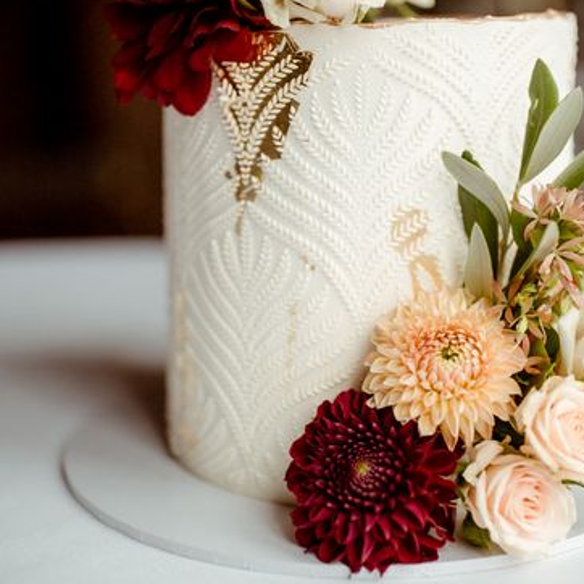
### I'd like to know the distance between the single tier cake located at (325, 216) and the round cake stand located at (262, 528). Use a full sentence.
The estimated distance from the round cake stand located at (262, 528) to the single tier cake located at (325, 216) is 11.4 cm.

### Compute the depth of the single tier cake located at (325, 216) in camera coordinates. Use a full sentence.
The distance from the camera to the single tier cake located at (325, 216) is 61.8 cm.

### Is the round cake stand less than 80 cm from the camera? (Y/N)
Y

